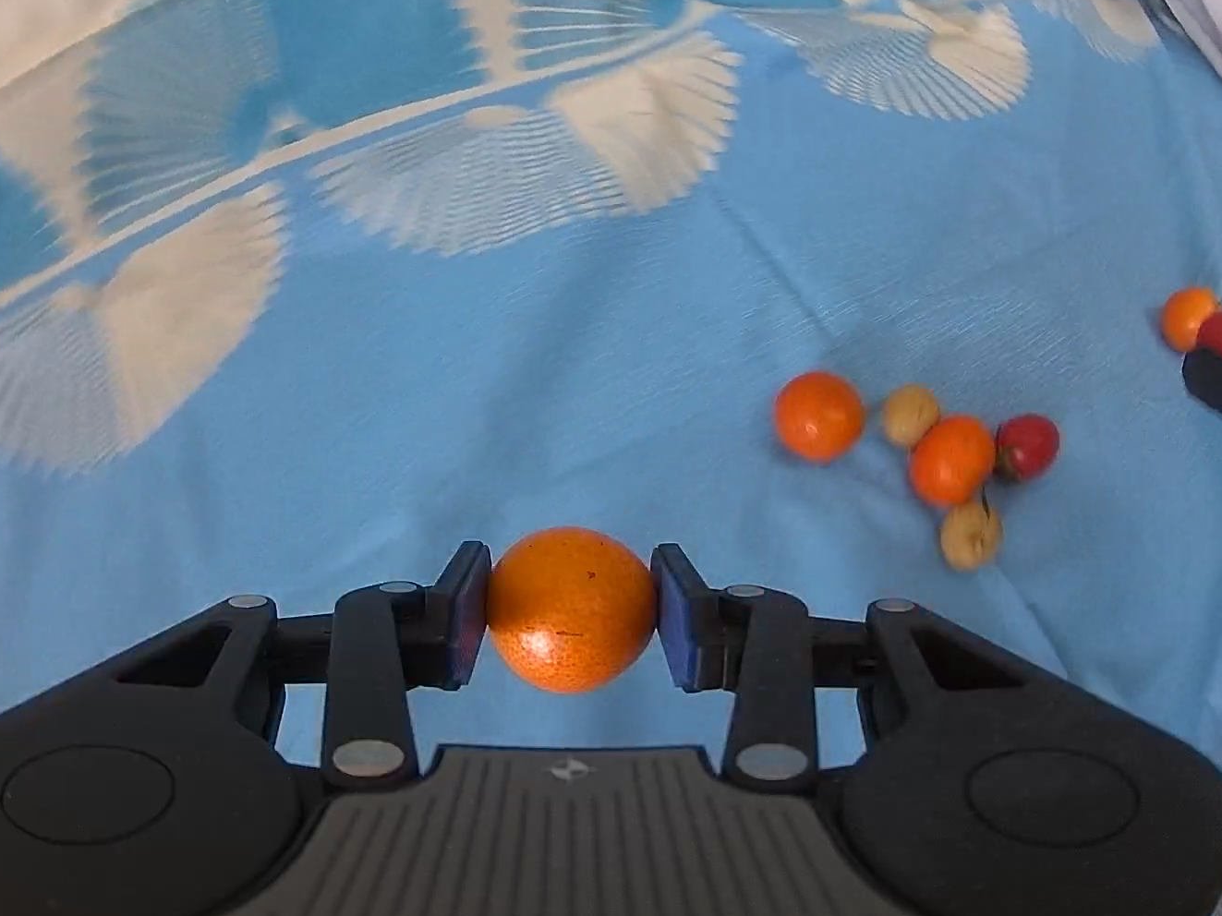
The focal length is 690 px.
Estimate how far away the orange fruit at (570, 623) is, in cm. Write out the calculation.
True span ≈ 3.2 cm
Edges: (570, 526), (570, 692)
Apparent span = 692 - 526 = 166 px
Distance from the camera = focal length × true span / apparent span = 690 × 3.2 / 166 = 13.3 cm
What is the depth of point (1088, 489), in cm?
23.9
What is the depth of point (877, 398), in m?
0.276
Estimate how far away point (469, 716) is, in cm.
22.1
